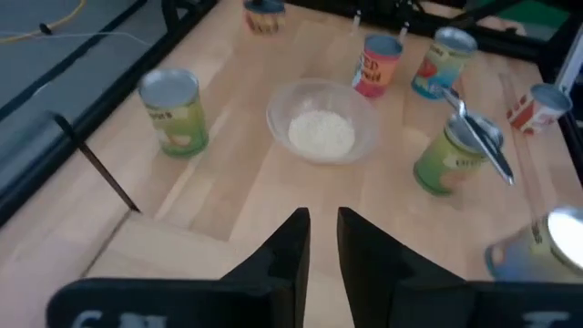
### Where's the silver-topped can at (537,255) relative to you, gripper frame, all three ways in cm?
23.1 cm right, 12.6 cm down and 14.6 cm forward from the fingertips.

### Must the end effector translate rightward to align with the green can at (452,158)? Reply YES or NO.
YES

### Teleop check — nudging the hand 10 cm forward, would it still be short of the green can at (452,158)? Reply YES or NO.
YES

### what's the forward distance to the bowl at (311,95) from the fingertips along the tool axis
(Unit: cm)
37.4 cm ahead.

### pointing line of jaws within 4 cm of the bowl at (311,95)
Reply YES or NO.
YES

